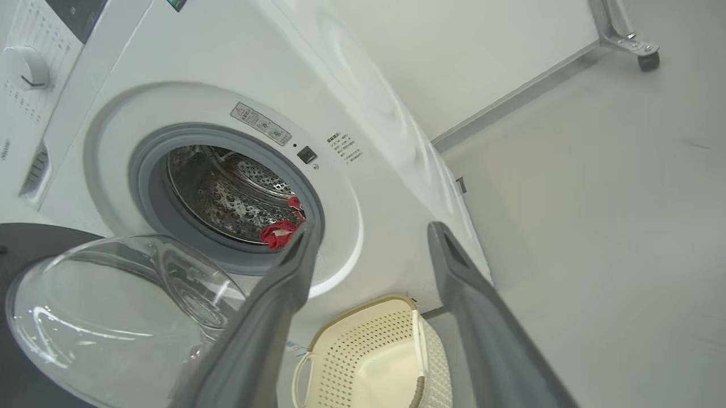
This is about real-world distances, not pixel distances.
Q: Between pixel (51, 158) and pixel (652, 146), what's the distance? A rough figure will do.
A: 107 centimeters.
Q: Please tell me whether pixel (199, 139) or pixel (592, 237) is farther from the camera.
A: Pixel (592, 237).
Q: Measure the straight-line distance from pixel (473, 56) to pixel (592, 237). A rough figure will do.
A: 61 centimeters.
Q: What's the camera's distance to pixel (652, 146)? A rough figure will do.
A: 55 centimeters.
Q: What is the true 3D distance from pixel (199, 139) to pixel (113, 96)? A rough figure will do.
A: 10 centimeters.
